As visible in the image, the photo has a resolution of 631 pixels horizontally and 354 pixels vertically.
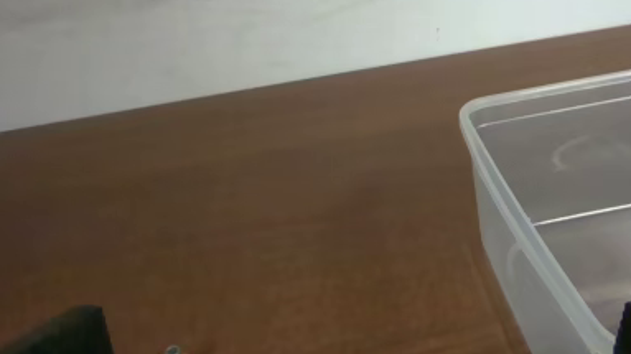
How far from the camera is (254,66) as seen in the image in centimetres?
62.0

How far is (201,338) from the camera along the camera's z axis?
13.09 inches

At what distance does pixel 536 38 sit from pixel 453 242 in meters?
0.370

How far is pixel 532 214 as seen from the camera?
0.341m

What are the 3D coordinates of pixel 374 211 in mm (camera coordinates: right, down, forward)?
(45, 25, 399)

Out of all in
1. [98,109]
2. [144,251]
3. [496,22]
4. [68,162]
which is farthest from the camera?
[98,109]

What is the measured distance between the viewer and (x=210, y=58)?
614 mm

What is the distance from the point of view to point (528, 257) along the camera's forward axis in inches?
7.93

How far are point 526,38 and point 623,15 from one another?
12.0cm

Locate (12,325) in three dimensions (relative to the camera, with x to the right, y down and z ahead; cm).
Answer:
(-19.7, 9.6, 37.6)

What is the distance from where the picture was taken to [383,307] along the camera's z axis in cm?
32.3

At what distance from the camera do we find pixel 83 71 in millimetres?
619

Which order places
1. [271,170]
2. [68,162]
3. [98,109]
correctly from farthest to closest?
[98,109] → [68,162] → [271,170]

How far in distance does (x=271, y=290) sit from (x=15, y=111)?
0.453 metres

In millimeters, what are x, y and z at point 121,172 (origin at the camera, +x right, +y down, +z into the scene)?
(-180, -6, 521)

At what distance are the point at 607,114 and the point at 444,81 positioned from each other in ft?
0.871

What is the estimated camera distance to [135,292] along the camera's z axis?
1.241ft

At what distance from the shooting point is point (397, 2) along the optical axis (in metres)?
0.584

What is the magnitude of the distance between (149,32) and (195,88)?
0.259 feet

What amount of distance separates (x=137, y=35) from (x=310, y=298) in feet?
1.303

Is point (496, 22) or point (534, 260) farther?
point (496, 22)

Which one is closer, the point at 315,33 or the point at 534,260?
the point at 534,260

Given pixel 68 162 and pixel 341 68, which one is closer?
pixel 68 162
